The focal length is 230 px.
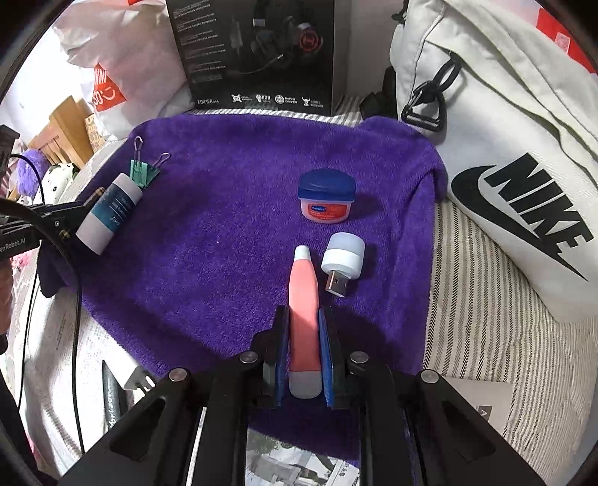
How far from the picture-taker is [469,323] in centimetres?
12.6

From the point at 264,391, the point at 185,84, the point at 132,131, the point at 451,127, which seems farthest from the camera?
the point at 185,84

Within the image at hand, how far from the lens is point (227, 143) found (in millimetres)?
202

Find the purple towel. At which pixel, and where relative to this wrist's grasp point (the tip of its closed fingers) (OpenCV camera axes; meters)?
(232, 239), offset (-0.052, -0.047, 0.029)

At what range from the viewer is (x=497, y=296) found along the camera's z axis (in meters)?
0.13

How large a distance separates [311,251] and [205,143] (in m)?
0.17

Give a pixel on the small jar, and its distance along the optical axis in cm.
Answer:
(326, 196), 13.6 cm

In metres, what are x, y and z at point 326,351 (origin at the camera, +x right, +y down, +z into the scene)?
(0.008, 0.037, 0.081)

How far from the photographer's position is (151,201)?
0.18 meters

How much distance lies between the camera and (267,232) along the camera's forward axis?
0.16 metres

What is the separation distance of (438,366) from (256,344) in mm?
114

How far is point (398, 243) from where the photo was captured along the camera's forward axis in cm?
14.4

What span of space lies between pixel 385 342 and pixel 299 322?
48mm

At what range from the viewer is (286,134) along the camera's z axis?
0.18 metres

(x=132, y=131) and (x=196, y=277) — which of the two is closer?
(x=196, y=277)

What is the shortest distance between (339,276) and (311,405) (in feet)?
0.24

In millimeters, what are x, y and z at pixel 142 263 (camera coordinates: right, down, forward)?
(-129, 8, 151)

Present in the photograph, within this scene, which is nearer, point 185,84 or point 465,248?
point 465,248

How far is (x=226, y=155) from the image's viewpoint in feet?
0.67
